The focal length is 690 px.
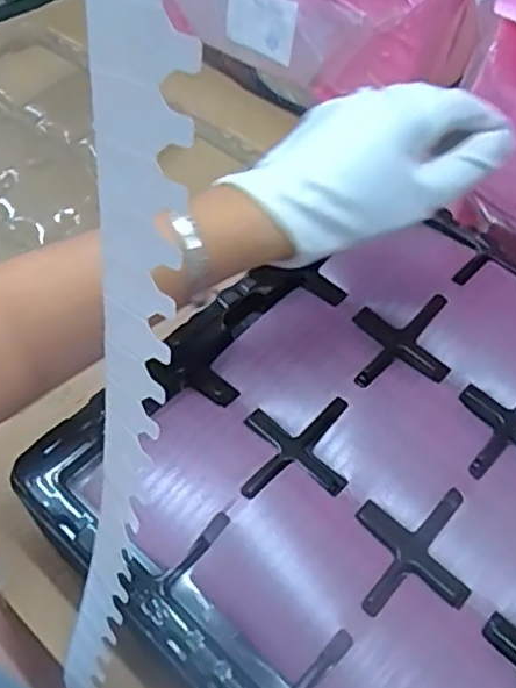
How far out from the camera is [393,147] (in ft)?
1.121

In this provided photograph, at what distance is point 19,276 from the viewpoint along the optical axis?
0.336 metres

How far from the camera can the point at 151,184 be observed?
0.614 feet

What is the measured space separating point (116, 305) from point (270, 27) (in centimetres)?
49.4

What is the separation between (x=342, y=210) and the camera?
34.1 cm

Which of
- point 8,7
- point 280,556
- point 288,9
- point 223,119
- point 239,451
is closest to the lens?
point 280,556

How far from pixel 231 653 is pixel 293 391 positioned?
0.147m

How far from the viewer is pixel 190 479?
1.213ft

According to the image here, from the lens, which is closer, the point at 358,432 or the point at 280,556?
the point at 280,556

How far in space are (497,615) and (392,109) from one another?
0.261 metres

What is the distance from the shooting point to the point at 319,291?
1.508 ft

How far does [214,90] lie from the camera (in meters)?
0.684

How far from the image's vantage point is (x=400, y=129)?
1.124ft

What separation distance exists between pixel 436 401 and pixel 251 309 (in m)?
0.129

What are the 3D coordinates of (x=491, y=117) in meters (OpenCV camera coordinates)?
(0.124, -0.120, 0.363)

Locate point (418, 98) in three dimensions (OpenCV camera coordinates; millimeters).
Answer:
(83, -128, 353)

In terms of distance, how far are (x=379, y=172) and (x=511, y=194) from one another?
0.179m

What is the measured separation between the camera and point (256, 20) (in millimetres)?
627

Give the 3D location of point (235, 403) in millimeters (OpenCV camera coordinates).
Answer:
(-13, 35, 406)

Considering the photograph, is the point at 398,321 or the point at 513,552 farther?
the point at 398,321

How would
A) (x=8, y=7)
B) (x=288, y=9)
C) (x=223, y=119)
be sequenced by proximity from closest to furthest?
(x=288, y=9)
(x=223, y=119)
(x=8, y=7)

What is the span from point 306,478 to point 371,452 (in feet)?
0.145

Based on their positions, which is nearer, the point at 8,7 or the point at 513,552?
the point at 513,552
